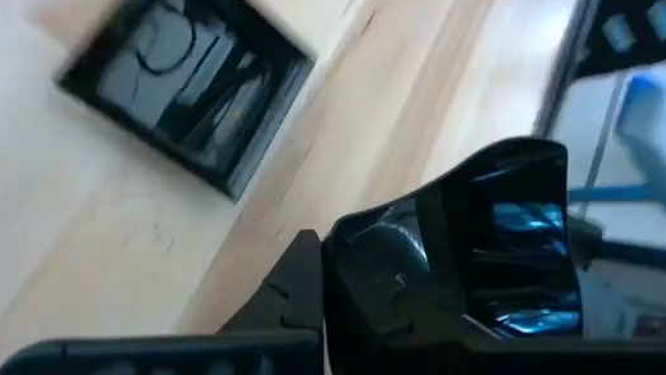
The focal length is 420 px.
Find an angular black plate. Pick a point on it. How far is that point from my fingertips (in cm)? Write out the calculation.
Where the fingertips would meet: at (326, 251), depth ≈ 11.0 cm
Angular black plate: at (188, 68), depth ≈ 13.3 cm
Forward = object depth - fingertip depth = 13.3 - 11.0 = 2.3 cm
Right of the fingertips ≈ -4.2 cm
Down from the fingertips ≈ -5.5 cm
Total distance = √(forward² + right² + down²) = √(2.3² + (-4.2)² + (-5.5)²) = 7.3 cm
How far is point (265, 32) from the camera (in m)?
0.145
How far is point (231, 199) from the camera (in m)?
0.136
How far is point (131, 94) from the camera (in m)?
0.122
